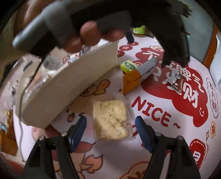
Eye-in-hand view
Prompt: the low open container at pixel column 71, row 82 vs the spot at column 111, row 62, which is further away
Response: The spot at column 111, row 62.

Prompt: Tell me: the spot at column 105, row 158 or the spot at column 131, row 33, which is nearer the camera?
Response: The spot at column 105, row 158.

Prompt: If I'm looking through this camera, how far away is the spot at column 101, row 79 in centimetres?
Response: 22 centimeters.

